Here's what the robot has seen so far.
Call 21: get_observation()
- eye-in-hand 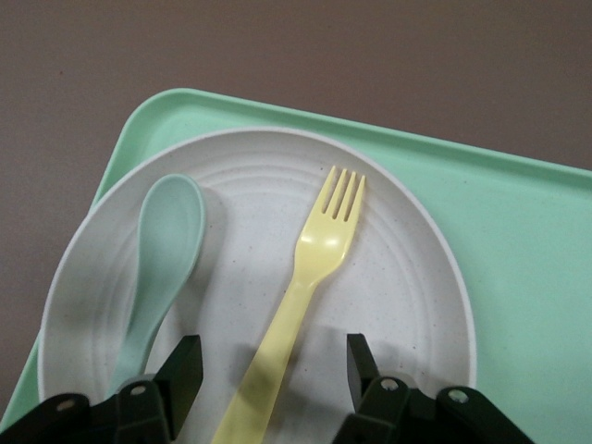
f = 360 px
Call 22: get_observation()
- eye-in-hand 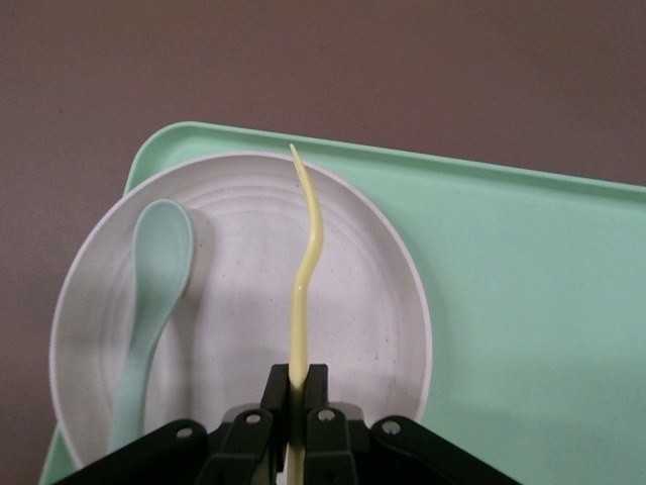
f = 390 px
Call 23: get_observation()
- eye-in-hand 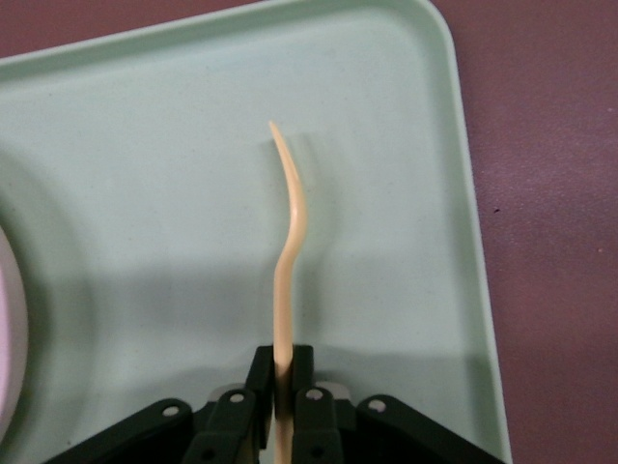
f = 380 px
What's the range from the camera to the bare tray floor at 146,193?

about 16.7 centimetres

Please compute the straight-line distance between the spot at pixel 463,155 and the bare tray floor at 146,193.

about 13.5 centimetres

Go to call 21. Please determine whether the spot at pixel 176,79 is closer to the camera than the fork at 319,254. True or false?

false

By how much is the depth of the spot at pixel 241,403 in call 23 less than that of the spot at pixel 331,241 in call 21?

5.6 centimetres

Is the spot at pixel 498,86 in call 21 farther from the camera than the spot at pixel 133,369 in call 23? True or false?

true

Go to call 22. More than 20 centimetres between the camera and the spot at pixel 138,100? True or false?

true

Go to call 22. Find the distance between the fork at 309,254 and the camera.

about 17.1 centimetres

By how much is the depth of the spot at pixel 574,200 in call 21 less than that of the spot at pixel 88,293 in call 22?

4.3 centimetres

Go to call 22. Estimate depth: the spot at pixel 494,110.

about 22.4 centimetres

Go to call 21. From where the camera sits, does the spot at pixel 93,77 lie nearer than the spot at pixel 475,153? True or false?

false

